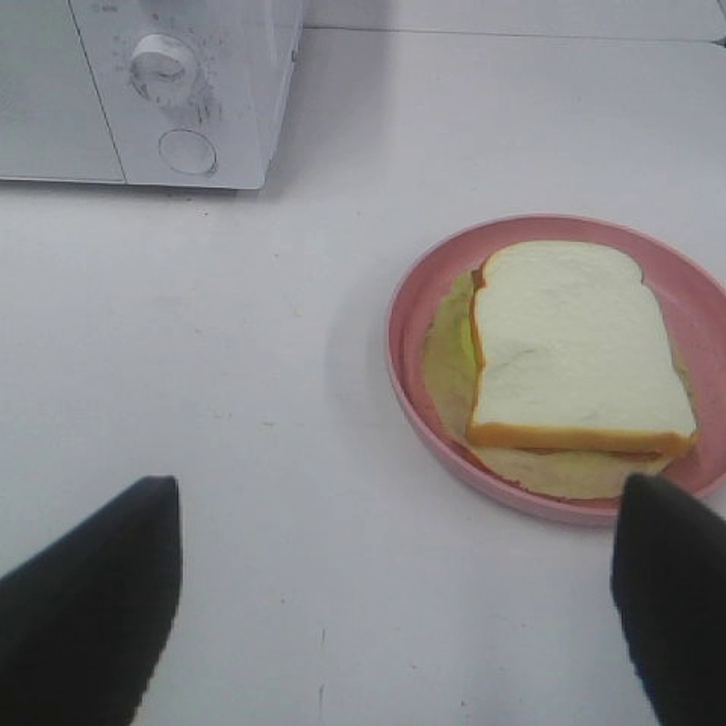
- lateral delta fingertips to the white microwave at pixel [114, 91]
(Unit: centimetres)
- 16.5 cm to the left.
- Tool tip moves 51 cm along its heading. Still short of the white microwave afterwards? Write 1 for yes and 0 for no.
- 0
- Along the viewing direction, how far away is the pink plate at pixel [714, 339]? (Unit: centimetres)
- Approximately 45.2 cm.
